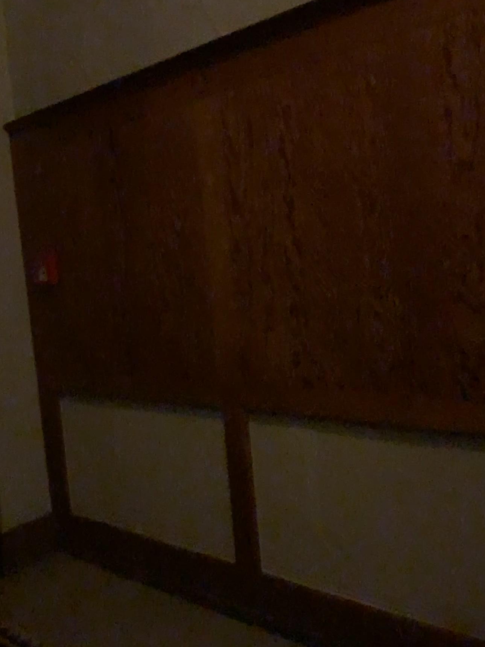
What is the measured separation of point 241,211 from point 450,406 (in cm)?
101

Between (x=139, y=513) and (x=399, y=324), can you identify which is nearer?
(x=399, y=324)

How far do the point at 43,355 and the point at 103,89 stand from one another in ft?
4.55

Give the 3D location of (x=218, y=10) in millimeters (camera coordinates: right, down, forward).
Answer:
(-88, -1157, 2215)

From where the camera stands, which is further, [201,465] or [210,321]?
[201,465]

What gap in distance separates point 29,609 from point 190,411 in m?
1.12

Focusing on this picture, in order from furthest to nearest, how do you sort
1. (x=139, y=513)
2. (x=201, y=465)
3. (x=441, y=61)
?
1. (x=139, y=513)
2. (x=201, y=465)
3. (x=441, y=61)

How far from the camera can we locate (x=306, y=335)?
2147 millimetres

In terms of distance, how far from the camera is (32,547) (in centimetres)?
318

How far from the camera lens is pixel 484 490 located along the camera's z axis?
6.03 ft

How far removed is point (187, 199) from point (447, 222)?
3.48 ft

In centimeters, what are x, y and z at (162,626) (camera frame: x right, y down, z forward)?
(-32, 121, 246)

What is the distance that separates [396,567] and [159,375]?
1225 millimetres

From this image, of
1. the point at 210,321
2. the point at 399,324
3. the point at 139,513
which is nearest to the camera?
the point at 399,324

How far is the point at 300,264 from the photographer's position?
2119 millimetres

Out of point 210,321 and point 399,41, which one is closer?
point 399,41

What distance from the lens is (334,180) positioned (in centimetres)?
198

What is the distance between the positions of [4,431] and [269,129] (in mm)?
2073

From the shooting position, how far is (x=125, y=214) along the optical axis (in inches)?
104

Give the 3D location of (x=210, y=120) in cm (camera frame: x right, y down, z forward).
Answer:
(-12, -77, 228)

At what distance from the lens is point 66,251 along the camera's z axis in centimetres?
298

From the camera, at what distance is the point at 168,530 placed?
2.80m

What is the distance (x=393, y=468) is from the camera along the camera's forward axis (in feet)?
6.64
